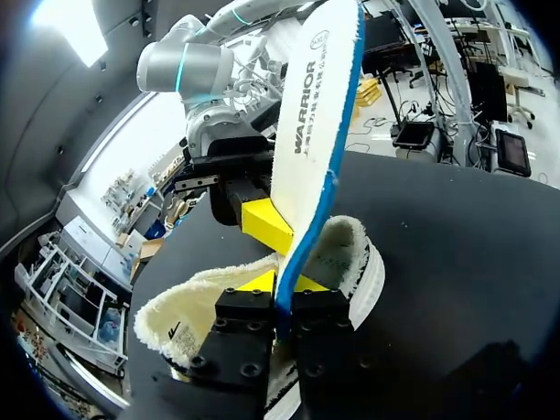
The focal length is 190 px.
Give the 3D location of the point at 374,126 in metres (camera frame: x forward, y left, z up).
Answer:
(1.723, -0.994, 0.869)

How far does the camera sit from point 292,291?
94 millimetres

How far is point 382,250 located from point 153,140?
4.937 m

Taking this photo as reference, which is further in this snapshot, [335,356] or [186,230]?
[186,230]

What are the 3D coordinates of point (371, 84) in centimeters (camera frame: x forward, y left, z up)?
(205.7, -126.4, 173.5)

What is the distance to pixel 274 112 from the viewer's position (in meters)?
1.274

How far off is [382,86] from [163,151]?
471.1 centimetres

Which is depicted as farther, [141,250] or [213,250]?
[141,250]

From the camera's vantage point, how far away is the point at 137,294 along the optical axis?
457 mm

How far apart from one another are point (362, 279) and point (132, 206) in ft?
16.708

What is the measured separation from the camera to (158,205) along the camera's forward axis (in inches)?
148.67

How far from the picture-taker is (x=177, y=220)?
1.147 m

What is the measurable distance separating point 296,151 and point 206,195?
577 mm

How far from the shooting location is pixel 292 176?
0.101 meters

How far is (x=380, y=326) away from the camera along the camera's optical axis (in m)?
0.117

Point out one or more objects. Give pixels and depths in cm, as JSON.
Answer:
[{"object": "insole", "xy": [317, 106], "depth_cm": 7.4}]

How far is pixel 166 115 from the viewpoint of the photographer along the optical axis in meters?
3.614

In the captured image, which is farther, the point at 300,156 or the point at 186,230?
the point at 186,230
